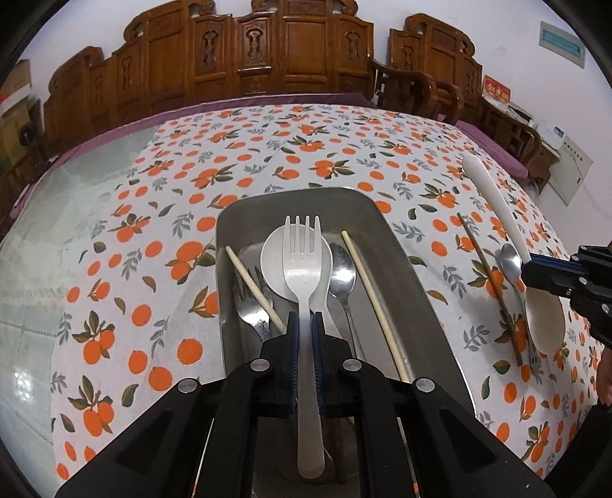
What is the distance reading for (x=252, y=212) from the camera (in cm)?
18.1

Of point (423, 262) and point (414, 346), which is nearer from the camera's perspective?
point (414, 346)

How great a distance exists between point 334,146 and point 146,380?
38.8cm

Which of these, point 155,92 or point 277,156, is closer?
point 277,156

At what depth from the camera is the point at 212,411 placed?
0.065 m

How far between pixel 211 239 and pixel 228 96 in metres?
1.069

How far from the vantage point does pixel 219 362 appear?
0.150 m

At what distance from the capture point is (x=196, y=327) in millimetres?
164

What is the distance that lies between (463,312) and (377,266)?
9.9 cm

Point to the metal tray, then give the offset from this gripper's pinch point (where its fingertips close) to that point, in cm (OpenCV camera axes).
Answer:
(398,245), offset (6.5, -4.5, 2.4)

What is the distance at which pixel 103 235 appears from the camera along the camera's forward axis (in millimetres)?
215

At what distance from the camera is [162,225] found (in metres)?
0.228

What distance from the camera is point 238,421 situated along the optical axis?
0.174 ft

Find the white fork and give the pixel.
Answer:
[303,268]

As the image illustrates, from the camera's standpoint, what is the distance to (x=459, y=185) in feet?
1.036

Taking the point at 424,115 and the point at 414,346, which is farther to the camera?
the point at 424,115

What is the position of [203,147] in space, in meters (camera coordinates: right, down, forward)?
(-0.172, -0.190, 0.337)

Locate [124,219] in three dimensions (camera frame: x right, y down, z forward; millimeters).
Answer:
(-232, -53, 234)

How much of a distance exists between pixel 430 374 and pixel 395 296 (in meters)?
0.065
